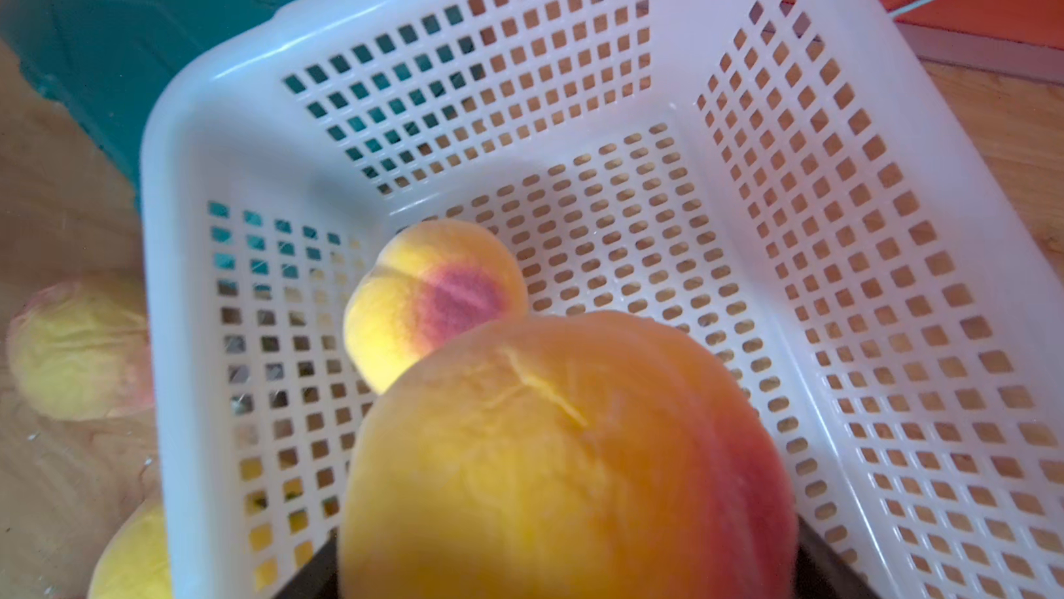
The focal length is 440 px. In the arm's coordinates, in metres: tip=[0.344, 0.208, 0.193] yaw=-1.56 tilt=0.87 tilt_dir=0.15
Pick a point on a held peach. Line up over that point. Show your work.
Held peach: at (563, 482)
Going straight down, the gripper lands at: (577, 521)
Offset right in the image ≈ 0.004 m
Offset up in the image ≈ 0.008 m
Image right, in the arm's axes = (cos(yaw), sin(yaw)) = (cos(-1.56), sin(-1.56)) = (0.011, -1.000)
Image up, in the arm's axes = (-sin(yaw), cos(yaw)) = (1.000, 0.011)
Move = offset right * image right + offset up * image up = 0.004 * (0.011, -1.000) + 0.008 * (1.000, 0.011) = (0.008, -0.004) m
New position = tip + move = (0.344, 0.208) + (0.008, -0.004) = (0.352, 0.204) m
Length of the move = sqrt(0.008^2 + (-0.004)^2) = 0.009 m
Lined up before moving (within 0.02 m)? 0.009 < 0.02, so yes
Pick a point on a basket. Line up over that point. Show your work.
Basket: at (182, 155)
Going straight down, the gripper lands at: (577, 521)
Offset right in the image ≈ -0.163 m
Offset up in the image ≈ 0.116 m
Image right, in the arm's axes = (cos(yaw), sin(yaw)) = (cos(-1.56), sin(-1.56)) = (0.011, -1.000)
Image up, in the arm's axes = (-sin(yaw), cos(yaw)) = (1.000, 0.011)
Move = offset right * image right + offset up * image up = -0.163 * (0.011, -1.000) + 0.116 * (1.000, 0.011) = (0.114, 0.164) m
New position = tip + move = (0.344, 0.208) + (0.114, 0.164) = (0.458, 0.372) m
Length of the move = sqrt(0.114^2 + 0.164^2) = 0.200 m
Lined up before moving (within 0.02 m)? 0.200 >= 0.02, so no
